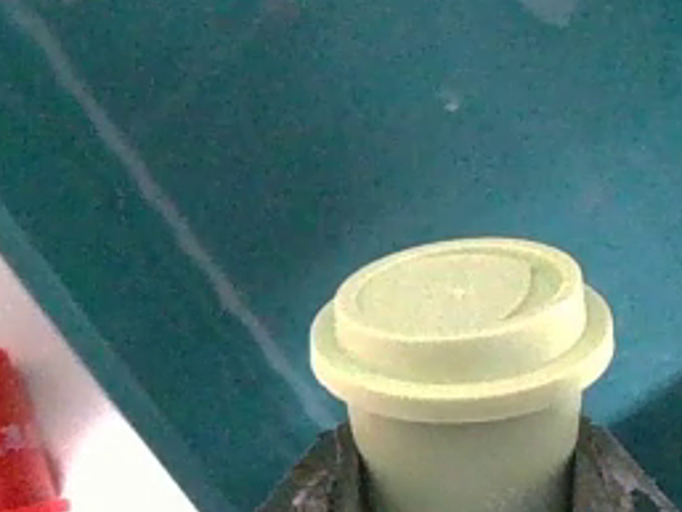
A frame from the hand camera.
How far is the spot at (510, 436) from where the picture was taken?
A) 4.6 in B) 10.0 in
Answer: A
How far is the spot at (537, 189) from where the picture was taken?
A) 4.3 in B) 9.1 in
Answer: B
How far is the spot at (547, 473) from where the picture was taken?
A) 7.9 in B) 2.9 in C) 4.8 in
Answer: C
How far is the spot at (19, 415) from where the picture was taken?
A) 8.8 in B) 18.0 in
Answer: A
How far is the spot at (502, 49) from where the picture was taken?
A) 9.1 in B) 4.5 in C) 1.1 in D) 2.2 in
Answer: A
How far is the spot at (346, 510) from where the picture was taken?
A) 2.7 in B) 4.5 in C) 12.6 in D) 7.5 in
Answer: B
